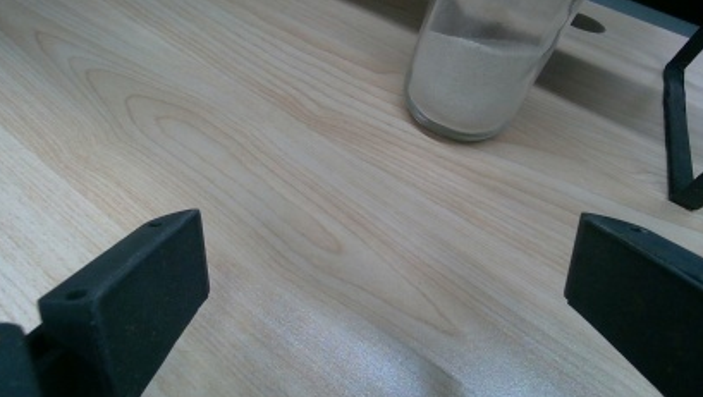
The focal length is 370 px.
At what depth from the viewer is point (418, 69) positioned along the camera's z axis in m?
0.139

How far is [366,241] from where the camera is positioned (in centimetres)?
10.9

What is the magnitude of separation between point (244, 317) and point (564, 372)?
0.079 metres

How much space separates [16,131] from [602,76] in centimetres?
26.5

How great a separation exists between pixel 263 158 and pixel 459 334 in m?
0.079

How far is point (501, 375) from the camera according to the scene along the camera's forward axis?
8.9cm

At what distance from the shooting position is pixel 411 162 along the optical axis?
5.32 inches

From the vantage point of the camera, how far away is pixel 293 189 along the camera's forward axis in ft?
0.382

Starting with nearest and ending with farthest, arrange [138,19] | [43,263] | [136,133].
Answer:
[43,263], [136,133], [138,19]

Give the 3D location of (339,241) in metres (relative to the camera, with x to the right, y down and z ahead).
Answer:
(-0.003, 0.012, 0.107)

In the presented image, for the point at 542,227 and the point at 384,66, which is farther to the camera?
the point at 384,66

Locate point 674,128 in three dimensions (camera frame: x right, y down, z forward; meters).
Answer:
(0.154, -0.034, 0.176)

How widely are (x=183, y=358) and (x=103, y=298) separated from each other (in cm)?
4.5

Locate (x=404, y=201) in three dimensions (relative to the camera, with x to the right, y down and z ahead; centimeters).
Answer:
(1.7, 0.1, 12.2)

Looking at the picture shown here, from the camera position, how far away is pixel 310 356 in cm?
8.4

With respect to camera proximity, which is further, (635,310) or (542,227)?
(542,227)

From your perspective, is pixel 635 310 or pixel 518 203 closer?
pixel 635 310

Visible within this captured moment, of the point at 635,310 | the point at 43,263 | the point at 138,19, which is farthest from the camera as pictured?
the point at 138,19

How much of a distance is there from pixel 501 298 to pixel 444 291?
0.054 ft

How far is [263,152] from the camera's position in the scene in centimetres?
12.5

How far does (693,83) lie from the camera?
0.218m

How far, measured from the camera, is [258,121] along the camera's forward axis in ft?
0.445

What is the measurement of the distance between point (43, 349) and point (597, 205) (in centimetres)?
15.7
